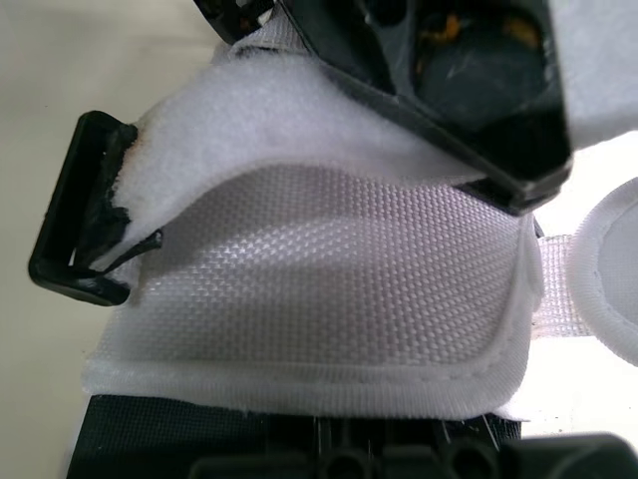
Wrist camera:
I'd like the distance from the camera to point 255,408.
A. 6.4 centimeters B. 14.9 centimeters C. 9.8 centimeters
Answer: A
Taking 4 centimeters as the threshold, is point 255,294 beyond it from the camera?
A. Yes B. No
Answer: A
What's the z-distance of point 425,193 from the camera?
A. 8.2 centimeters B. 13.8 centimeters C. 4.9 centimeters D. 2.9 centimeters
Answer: A
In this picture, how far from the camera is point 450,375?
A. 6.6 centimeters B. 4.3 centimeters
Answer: A
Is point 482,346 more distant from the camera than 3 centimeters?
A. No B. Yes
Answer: B
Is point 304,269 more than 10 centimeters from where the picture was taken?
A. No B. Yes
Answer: A
